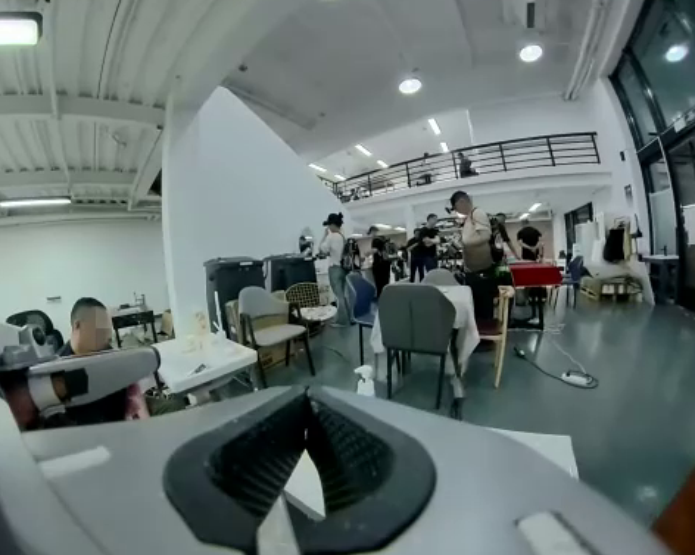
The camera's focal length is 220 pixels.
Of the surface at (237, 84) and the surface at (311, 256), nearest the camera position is the surface at (311, 256).
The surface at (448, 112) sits 5.01 m from the camera.
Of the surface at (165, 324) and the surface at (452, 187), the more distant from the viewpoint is the surface at (452, 187).
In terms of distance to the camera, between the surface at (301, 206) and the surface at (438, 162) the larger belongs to the surface at (438, 162).
